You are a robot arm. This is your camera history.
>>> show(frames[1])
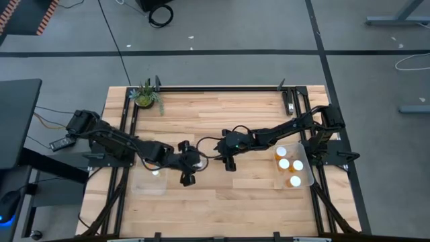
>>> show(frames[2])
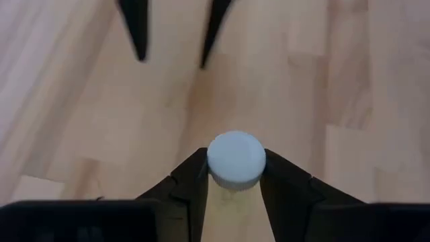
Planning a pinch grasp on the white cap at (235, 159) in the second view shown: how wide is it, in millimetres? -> 25 mm
